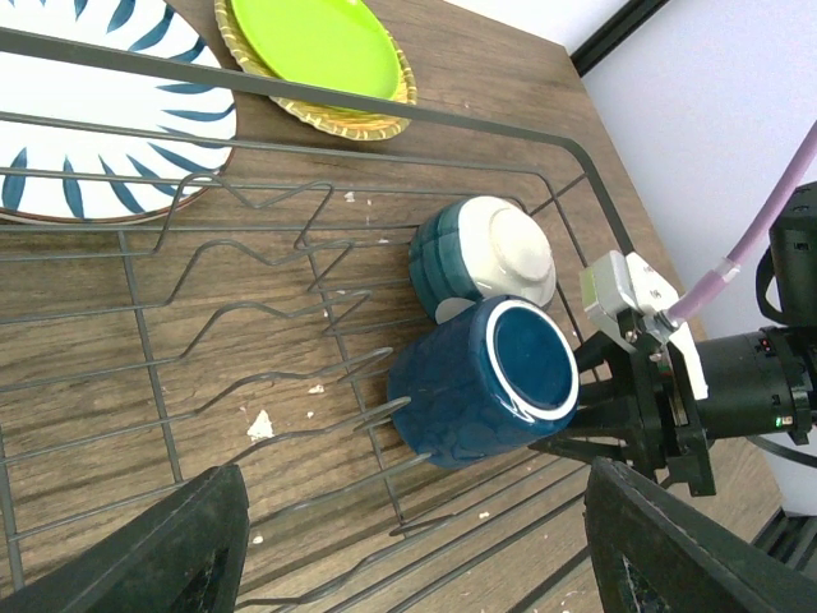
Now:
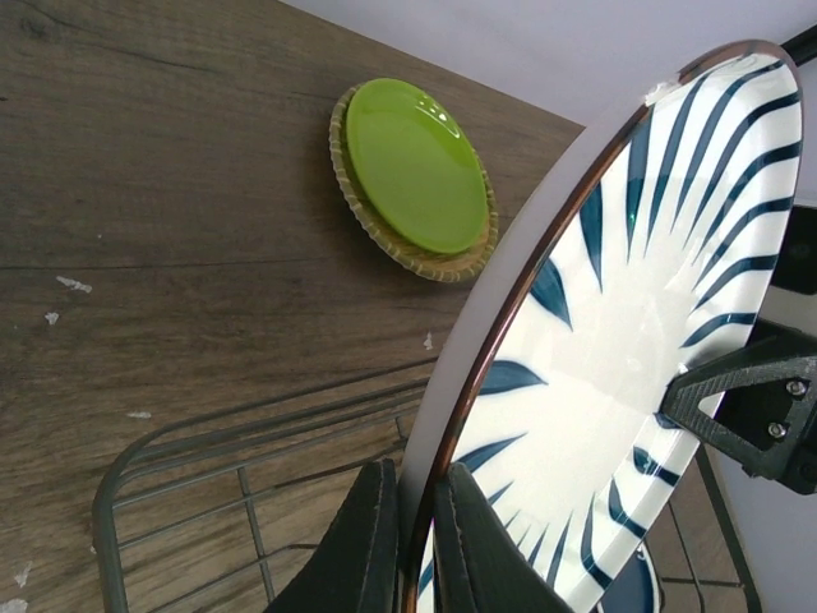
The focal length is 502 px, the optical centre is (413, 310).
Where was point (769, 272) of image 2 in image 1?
out of view
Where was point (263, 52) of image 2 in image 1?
out of view
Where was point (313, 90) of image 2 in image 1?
out of view
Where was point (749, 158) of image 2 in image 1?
out of view
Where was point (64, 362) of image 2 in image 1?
out of view
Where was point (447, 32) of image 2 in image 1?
out of view
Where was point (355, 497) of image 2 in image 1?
on the gripper
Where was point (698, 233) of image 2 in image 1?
out of view
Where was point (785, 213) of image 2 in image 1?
out of view
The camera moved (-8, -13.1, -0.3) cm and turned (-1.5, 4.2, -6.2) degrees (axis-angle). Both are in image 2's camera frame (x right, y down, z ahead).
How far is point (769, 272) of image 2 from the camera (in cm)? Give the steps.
Match in image 1: out of view, so can't triangulate
Depth ≈ 20.4 cm
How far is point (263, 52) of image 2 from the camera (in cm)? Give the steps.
Match in image 1: out of view, so can't triangulate
Depth ≈ 36.7 cm
